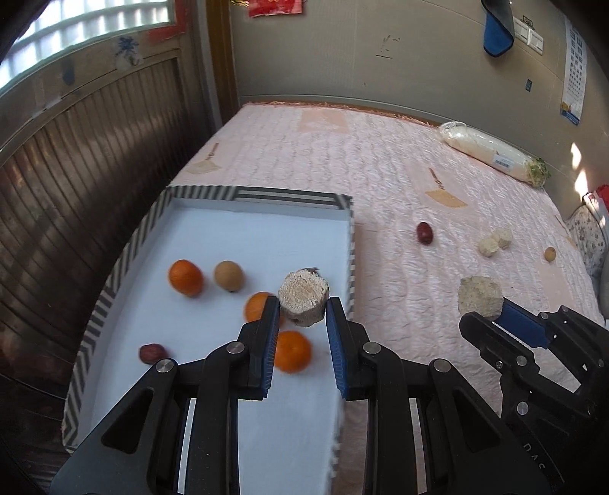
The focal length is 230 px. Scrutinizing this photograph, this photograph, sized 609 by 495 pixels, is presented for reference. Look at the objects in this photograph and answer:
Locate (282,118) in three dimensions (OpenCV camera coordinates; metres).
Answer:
(-0.040, -0.285, 0.459)

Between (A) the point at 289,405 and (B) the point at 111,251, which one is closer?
(A) the point at 289,405

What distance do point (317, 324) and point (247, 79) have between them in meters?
0.759

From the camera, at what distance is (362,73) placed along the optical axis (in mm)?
540

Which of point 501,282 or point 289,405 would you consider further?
point 501,282

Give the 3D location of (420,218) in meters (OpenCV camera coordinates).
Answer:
(0.150, -0.039, 0.269)

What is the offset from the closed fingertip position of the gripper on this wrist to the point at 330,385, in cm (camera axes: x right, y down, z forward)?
(2.3, 6.9, 2.5)

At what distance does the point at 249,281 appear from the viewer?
0.212 metres

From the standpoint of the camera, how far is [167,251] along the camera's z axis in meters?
0.232

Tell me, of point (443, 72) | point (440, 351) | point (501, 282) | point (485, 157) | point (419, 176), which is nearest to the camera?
point (440, 351)

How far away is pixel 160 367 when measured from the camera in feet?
0.204

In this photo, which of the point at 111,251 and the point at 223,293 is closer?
the point at 223,293

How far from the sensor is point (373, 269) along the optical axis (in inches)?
8.72

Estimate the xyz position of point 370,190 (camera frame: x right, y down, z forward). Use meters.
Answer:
(0.093, -0.078, 0.299)

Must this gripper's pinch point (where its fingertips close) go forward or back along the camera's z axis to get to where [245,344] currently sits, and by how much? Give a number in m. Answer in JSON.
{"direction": "back", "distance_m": 0.050}

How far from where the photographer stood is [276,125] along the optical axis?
0.435 m

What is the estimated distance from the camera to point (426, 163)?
0.359 meters

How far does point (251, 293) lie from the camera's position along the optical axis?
0.670 ft

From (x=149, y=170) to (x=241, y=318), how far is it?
43.0 centimetres

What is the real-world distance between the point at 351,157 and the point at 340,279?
0.746ft

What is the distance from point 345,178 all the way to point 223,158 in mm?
199

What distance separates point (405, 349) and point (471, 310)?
79 millimetres

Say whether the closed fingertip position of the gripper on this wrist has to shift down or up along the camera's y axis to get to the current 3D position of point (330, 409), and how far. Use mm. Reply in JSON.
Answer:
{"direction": "down", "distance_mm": 85}

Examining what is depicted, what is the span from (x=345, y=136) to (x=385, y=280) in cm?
30.9

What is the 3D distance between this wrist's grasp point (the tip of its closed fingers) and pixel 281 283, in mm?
83

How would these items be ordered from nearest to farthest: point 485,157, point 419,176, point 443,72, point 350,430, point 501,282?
point 350,430
point 501,282
point 419,176
point 485,157
point 443,72

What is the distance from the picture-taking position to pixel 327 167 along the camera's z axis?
1.089 feet
